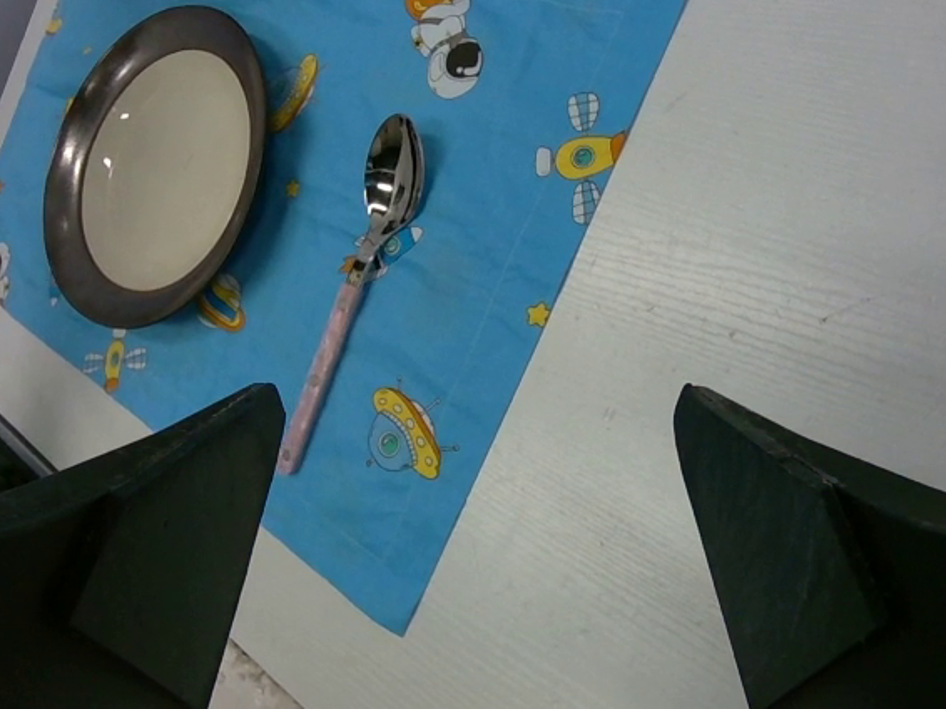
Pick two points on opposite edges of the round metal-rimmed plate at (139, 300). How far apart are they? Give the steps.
Physical span ≈ 22.0 cm
Edge pixels: (103, 324), (208, 8)
Span in pixels = sqrt((208 - 103)^2 + (324 - 8)^2) = 333 px
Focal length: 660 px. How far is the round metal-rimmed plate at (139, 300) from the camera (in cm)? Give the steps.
Depth = focal length * physical span / span in pixels = 660 * 22.0 / 333 = 43.6 cm
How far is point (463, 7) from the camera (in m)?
0.370
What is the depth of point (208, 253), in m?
0.408
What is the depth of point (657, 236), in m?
0.300
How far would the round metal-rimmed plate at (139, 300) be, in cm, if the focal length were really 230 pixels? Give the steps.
Depth = focal length * physical span / span in pixels = 230 * 22.0 / 333 = 15.2 cm
